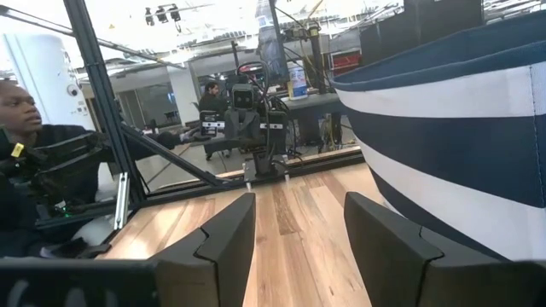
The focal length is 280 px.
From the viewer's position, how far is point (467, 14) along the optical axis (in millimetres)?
3172

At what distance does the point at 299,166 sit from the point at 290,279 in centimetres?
47.7

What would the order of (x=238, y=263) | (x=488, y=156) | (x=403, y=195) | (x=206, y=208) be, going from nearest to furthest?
1. (x=238, y=263)
2. (x=488, y=156)
3. (x=403, y=195)
4. (x=206, y=208)

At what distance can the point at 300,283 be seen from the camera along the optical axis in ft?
1.219

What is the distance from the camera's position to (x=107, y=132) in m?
0.704

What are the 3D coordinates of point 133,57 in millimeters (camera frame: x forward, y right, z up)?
(4150, -2118, 1463)

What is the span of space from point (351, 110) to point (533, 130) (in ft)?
0.850

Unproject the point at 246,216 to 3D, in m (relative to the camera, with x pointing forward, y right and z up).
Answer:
(0.083, -0.008, -0.018)

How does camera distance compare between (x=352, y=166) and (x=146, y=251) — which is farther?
(x=352, y=166)

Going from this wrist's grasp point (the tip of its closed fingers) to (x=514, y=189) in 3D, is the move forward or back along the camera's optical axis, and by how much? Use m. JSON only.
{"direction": "forward", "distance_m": 0.084}

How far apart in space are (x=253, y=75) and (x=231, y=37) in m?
3.962

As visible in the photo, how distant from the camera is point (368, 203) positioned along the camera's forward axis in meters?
0.093

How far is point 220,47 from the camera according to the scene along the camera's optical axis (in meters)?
4.301

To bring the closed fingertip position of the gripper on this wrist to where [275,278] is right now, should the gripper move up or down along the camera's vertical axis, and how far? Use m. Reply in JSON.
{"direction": "down", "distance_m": 0.156}

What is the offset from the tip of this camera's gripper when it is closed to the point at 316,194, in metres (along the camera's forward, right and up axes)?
(0.528, 0.086, -0.074)

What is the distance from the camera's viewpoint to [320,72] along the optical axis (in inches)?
71.38

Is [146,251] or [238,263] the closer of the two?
[238,263]

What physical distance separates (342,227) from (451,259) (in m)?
0.449

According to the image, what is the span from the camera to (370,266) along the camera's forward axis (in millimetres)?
83

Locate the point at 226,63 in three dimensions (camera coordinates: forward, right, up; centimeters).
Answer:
(434.9, -74.6, 143.0)

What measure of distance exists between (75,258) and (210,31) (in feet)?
13.988

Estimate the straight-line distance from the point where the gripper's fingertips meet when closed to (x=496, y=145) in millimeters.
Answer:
163

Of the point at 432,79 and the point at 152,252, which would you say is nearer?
the point at 432,79

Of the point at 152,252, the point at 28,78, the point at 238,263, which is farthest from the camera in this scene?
the point at 28,78

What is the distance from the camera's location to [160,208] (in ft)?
2.430

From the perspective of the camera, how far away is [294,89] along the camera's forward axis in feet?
5.517

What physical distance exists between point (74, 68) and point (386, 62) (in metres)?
3.961
